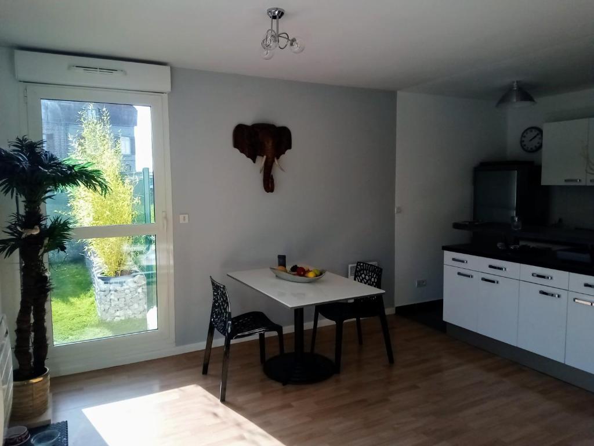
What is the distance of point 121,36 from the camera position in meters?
2.97

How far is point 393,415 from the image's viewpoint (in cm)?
286

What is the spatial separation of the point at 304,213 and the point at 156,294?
1601 mm

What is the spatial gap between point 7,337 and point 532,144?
18.4 feet

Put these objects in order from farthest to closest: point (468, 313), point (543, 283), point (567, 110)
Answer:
point (567, 110)
point (468, 313)
point (543, 283)

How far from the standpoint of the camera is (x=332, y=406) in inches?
117

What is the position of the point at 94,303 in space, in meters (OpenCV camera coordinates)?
(-1.68, 0.66, 3.61)

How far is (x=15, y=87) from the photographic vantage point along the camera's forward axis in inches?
127

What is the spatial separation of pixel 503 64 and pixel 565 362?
8.05 feet

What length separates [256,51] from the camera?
3.31 metres

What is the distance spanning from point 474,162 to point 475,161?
33mm

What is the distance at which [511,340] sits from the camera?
361cm

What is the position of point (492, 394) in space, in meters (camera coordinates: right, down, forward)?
(1.41, 1.23, 3.14)

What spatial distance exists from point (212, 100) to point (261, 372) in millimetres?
2374

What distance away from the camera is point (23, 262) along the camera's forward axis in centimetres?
308

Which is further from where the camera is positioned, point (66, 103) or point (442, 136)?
point (442, 136)

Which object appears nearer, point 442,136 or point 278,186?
point 278,186

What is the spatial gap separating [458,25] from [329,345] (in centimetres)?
283

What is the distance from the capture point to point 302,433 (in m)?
2.66

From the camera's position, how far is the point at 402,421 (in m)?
2.78

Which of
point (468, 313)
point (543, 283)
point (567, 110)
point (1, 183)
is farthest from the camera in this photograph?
point (567, 110)

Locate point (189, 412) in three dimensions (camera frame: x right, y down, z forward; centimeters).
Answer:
(-72, 127, 292)

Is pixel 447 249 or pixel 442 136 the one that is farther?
pixel 442 136
